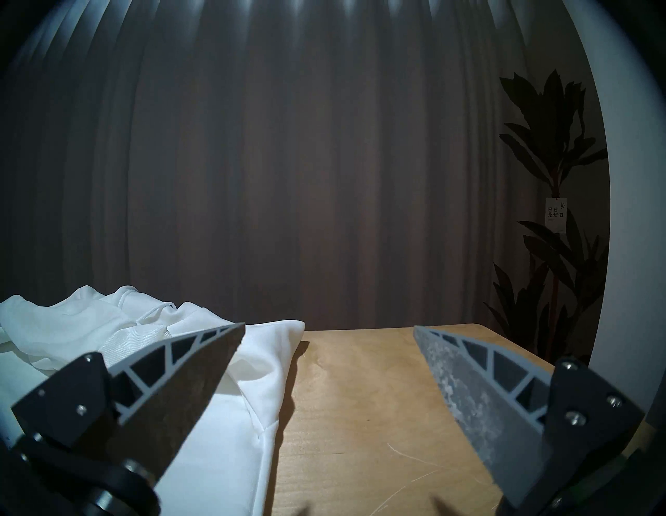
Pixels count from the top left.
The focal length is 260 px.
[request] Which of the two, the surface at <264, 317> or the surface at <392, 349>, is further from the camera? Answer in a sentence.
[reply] The surface at <264, 317> is more distant.
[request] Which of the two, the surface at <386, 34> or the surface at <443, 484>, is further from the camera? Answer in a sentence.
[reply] The surface at <386, 34> is more distant.
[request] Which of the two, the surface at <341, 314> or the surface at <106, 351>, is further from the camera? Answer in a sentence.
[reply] The surface at <341, 314> is more distant.
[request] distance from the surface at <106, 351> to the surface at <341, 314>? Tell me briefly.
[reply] Approximately 86.4cm.
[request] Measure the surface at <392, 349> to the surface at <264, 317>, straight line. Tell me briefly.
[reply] ~74.9cm
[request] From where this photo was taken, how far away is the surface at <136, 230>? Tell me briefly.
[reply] Somewhere near 92.7cm.
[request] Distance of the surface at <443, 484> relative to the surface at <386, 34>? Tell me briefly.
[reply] approx 134.8cm
